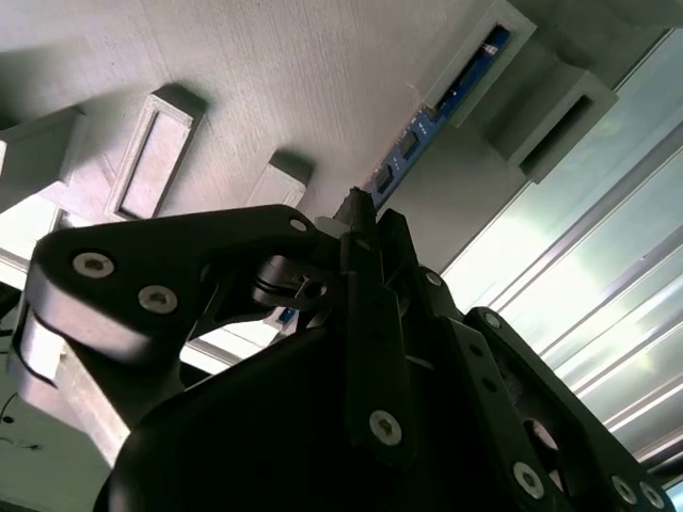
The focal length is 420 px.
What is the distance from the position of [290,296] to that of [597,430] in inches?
3.05

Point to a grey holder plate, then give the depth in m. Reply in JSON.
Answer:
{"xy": [158, 155], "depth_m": 0.159}

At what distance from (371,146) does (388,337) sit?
0.097 m

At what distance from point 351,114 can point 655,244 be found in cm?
14.9

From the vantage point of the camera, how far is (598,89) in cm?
12.9

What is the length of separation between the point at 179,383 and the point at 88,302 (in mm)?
20

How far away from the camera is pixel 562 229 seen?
0.186 metres

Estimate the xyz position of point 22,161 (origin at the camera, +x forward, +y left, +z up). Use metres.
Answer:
(0.143, 0.108, 0.031)

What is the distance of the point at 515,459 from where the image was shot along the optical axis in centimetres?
7.0

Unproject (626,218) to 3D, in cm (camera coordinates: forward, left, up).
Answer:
(18.1, -12.4, 1.5)

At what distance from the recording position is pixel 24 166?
0.145 metres

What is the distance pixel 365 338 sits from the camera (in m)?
0.084

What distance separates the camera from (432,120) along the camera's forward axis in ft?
0.456

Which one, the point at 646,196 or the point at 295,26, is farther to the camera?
the point at 646,196

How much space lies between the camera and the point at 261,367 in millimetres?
77

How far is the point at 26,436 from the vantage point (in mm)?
1490

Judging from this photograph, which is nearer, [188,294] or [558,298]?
[188,294]

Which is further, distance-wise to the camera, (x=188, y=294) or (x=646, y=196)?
(x=646, y=196)
